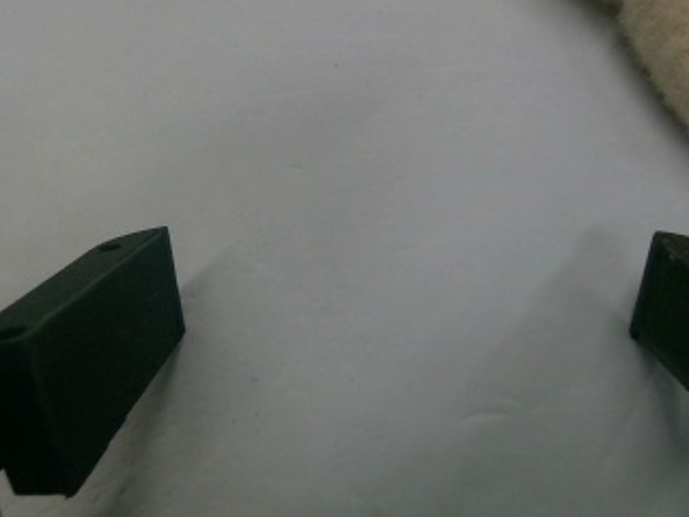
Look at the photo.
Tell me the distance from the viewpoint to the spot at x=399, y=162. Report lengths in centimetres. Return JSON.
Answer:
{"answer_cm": 11.4}
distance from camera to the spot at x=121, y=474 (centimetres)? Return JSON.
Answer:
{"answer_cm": 8.8}
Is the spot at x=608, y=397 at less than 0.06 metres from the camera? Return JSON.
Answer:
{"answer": false}
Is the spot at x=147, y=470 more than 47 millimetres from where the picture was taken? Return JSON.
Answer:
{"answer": true}
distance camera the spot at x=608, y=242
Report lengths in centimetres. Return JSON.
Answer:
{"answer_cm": 10.3}
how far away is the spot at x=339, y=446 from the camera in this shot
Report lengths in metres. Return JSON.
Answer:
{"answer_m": 0.088}
